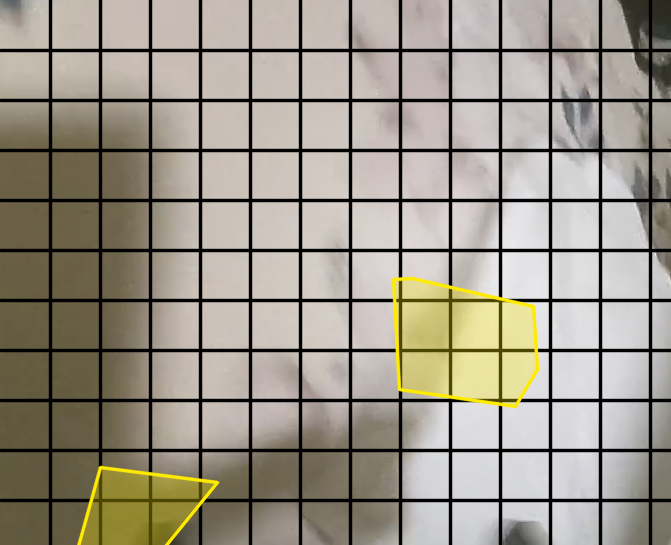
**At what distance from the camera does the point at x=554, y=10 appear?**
302 mm

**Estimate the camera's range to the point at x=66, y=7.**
140 mm

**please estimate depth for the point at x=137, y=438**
149 mm

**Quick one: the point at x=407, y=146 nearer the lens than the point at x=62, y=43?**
no

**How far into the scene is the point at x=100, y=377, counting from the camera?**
144 mm

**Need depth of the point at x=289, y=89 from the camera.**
185 mm

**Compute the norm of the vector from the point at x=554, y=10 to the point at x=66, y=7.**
259 mm

